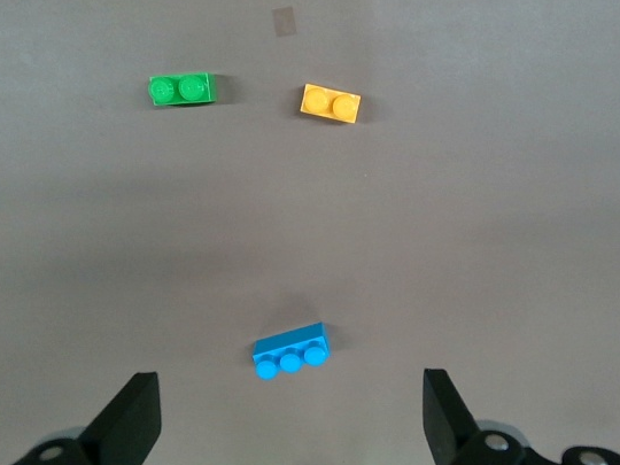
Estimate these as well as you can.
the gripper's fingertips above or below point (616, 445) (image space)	above
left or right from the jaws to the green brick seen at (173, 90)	left
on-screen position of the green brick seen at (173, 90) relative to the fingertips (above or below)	above
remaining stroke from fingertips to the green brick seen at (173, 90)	32 cm
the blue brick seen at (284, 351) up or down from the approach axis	down
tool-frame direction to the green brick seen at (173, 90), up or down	up
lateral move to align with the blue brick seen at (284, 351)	left by 4 cm
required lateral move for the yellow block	right
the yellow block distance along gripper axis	34 cm
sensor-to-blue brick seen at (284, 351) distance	57 cm
